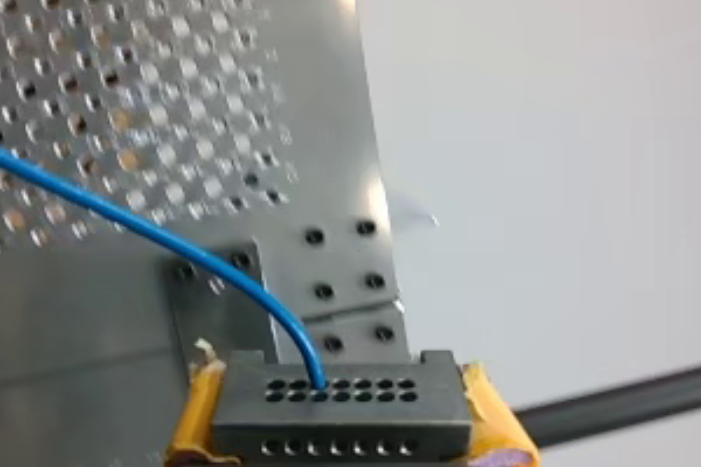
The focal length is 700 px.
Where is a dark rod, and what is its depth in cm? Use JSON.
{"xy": [561, 421], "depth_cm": 46.1}
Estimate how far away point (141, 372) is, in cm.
37.5
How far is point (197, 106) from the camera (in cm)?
36.3
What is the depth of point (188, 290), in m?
0.37
